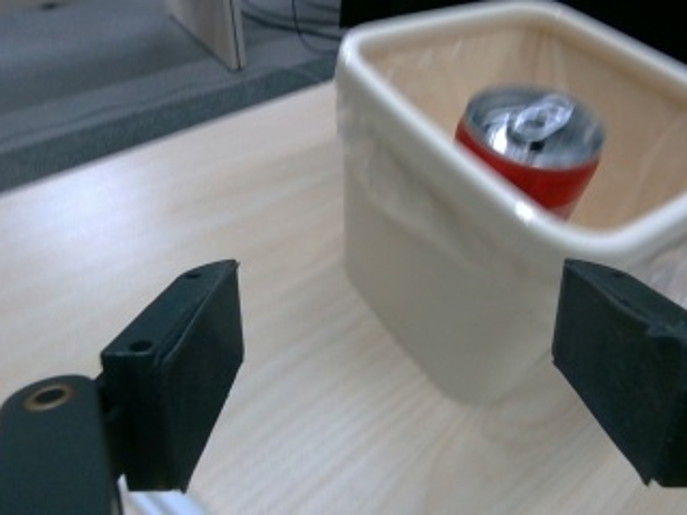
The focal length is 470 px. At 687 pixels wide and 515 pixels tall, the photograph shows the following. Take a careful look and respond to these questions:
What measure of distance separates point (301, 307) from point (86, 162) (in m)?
1.329

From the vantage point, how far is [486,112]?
0.182 meters

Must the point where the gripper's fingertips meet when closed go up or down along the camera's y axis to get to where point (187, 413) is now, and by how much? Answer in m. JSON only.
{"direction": "down", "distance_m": 0.017}

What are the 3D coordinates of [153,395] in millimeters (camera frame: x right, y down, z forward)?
(-26, 19, 66)

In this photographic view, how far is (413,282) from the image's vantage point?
9.35 inches

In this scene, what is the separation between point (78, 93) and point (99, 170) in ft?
4.889

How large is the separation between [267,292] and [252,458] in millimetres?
104

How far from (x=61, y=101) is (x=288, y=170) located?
153.3 cm

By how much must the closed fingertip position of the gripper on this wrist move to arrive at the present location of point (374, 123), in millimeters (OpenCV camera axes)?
(-2, -64, 84)

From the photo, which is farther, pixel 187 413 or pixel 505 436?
pixel 505 436

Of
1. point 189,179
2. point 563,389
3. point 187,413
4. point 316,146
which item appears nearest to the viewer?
point 187,413

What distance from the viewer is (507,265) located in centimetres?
16.7

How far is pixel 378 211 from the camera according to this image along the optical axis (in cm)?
23.2

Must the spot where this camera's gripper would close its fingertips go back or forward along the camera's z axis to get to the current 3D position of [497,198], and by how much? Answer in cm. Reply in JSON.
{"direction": "forward", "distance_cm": 4.3}

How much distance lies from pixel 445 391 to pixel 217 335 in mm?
207

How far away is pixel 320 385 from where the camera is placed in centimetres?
26.9

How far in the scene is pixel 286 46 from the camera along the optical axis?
6.178 feet

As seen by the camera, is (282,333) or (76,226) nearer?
(282,333)

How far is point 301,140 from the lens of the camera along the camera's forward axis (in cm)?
41.4

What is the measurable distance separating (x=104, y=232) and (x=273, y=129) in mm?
169

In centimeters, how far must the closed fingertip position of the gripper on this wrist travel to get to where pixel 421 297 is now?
12.8

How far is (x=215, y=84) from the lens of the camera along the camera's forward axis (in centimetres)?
167.8

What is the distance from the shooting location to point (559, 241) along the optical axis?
0.145 meters

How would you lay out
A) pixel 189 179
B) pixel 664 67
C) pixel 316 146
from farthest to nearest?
pixel 316 146
pixel 189 179
pixel 664 67

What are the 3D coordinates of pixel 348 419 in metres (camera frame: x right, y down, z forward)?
(0.003, 0.089, 0.256)

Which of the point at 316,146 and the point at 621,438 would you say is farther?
the point at 316,146

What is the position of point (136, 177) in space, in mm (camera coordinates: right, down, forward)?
(-162, -63, 372)
